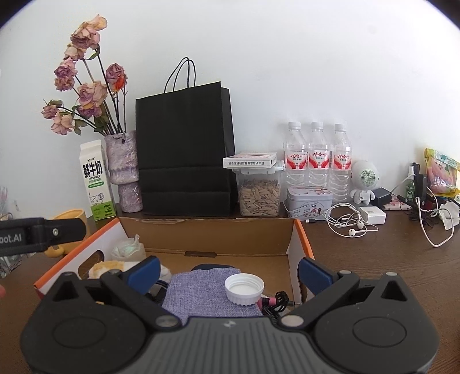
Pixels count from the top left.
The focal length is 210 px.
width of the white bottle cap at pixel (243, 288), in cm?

I'd say 3.8 cm.

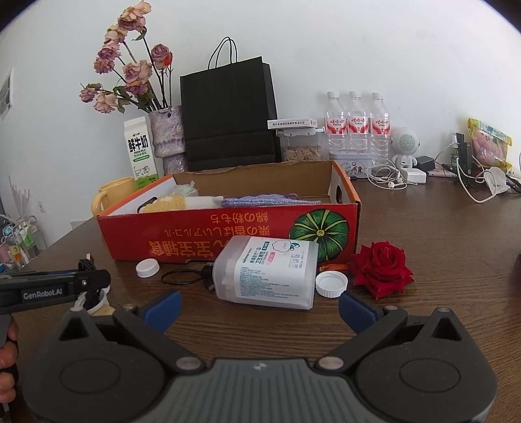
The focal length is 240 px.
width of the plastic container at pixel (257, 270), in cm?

I'd say 8.2 cm.

